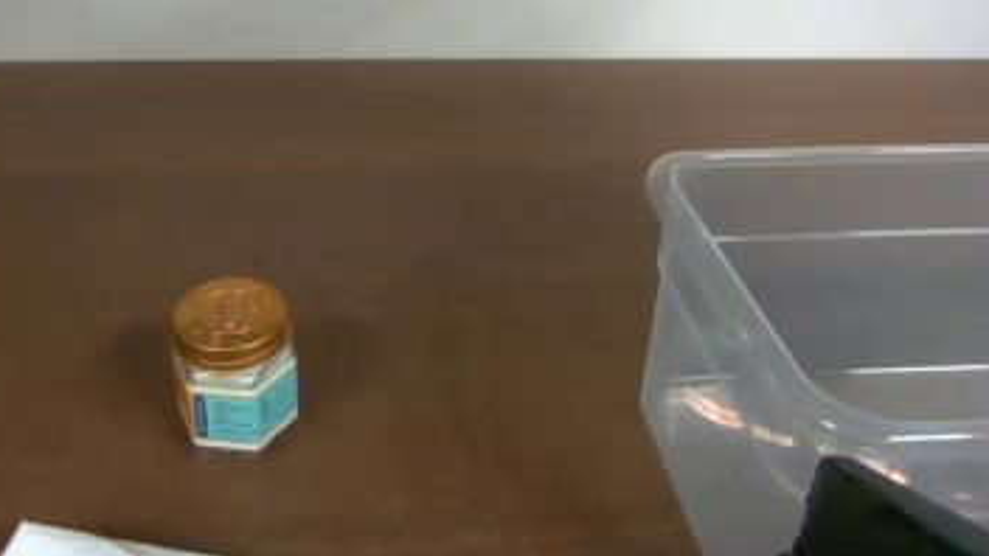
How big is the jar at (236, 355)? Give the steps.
Physical size ≈ 6.0 cm
Opposite edges: (236, 279), (236, 450)
Size in the image = 450 - 279 = 171 px
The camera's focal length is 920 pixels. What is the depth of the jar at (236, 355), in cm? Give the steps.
Depth = focal length · physical size / size in the image = 920 · 6.0 / 171 = 32.3 cm
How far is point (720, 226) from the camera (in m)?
0.329
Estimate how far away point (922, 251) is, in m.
0.338
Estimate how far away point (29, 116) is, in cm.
54.9
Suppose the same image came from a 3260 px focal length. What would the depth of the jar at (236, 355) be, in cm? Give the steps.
Depth = focal length · physical size / size in the image = 3260 · 6.0 / 171 = 114.4 cm
